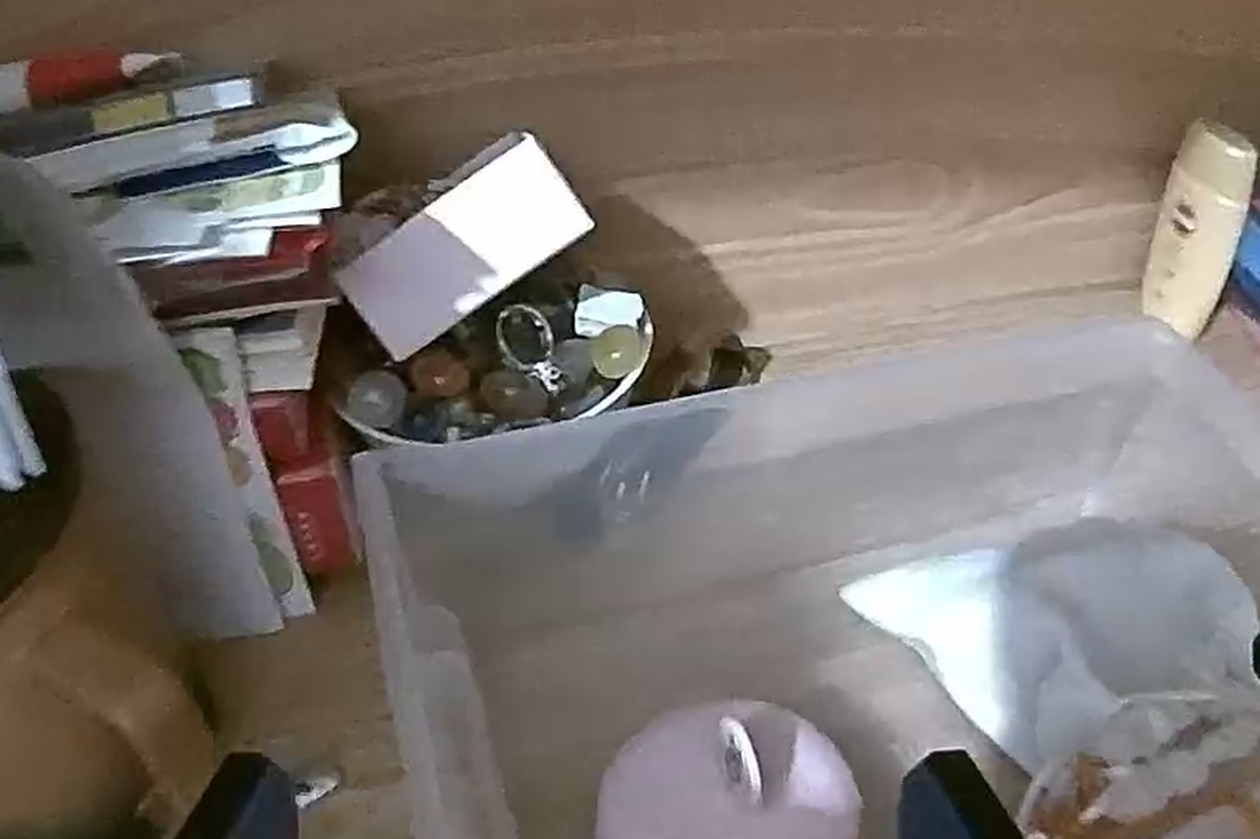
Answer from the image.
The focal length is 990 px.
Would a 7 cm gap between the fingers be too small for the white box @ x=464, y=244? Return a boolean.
False
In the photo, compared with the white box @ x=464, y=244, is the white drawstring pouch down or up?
Down.
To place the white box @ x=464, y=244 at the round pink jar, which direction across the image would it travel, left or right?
Right.
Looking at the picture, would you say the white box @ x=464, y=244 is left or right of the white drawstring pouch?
Left.
